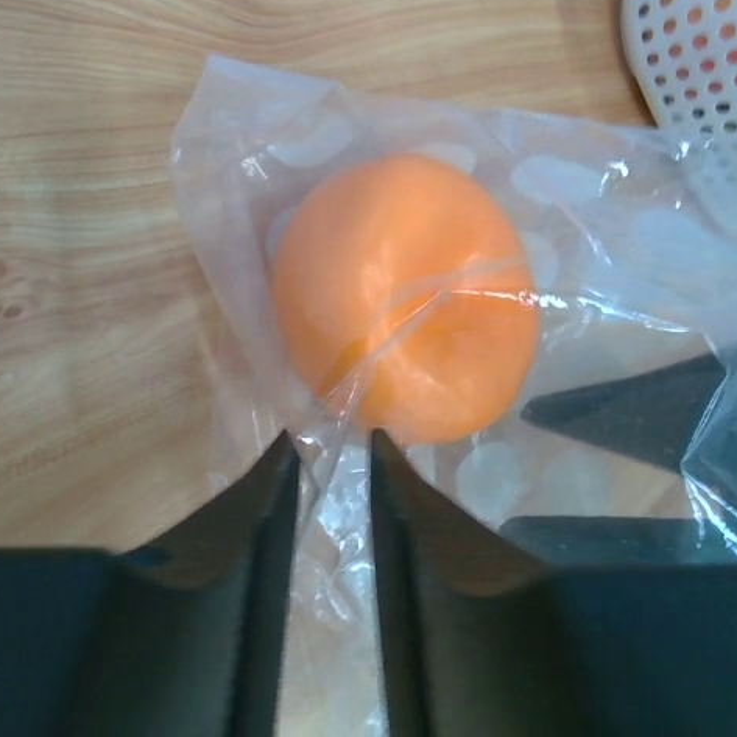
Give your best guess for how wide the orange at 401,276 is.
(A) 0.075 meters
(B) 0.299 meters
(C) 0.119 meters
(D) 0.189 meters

(A) 0.075 meters

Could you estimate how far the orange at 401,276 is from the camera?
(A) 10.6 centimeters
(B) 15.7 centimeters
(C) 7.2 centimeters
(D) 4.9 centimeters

(B) 15.7 centimeters

